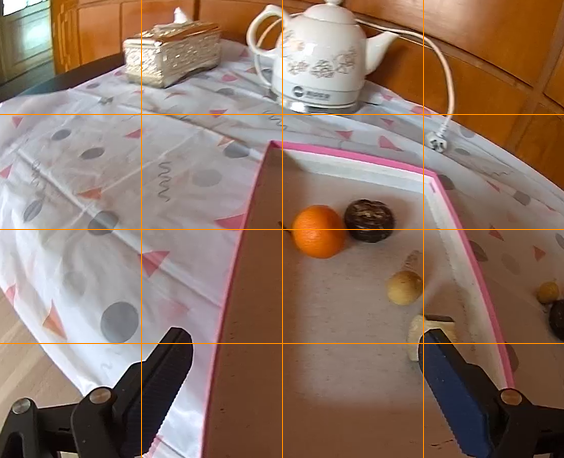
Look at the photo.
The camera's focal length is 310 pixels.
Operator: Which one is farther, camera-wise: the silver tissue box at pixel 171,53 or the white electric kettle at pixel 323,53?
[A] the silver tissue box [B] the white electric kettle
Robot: [A]
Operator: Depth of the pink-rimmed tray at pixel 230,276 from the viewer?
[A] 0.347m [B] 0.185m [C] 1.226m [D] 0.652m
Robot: [B]
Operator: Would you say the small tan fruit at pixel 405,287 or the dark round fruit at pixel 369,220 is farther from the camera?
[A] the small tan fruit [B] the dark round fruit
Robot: [B]
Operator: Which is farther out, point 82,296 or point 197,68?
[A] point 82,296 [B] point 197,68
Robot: [B]
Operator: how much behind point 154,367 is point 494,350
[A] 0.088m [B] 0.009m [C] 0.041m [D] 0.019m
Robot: [A]
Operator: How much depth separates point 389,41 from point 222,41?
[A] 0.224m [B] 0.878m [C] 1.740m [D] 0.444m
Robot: [A]
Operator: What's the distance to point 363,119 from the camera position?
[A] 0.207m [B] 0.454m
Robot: [B]
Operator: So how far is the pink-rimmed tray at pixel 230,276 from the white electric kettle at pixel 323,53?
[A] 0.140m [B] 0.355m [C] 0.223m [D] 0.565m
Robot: [B]
